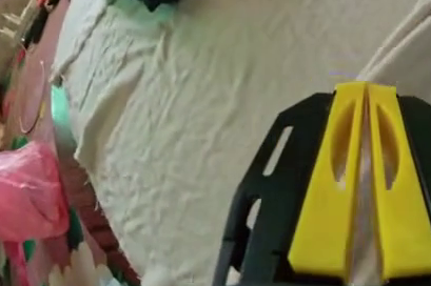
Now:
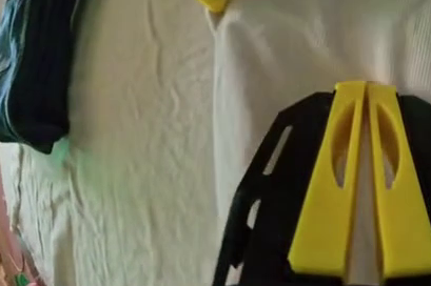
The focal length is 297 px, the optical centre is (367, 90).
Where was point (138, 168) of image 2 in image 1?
[251, 36]
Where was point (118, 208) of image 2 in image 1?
[212, 64]
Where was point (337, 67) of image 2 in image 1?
out of view
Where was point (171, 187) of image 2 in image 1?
[280, 53]
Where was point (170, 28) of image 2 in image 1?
out of view
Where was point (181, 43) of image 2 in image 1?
out of view
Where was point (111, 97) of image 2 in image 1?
out of view
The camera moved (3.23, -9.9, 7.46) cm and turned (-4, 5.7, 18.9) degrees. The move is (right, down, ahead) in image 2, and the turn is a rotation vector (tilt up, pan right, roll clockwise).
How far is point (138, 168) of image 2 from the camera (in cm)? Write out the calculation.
Match in image 1: (251, 36)
Lens distortion: too large to triangulate
Depth ≈ 21.1 cm
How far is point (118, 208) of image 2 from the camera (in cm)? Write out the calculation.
Match in image 1: (212, 64)
Lens distortion: too large to triangulate
Depth ≈ 21.0 cm
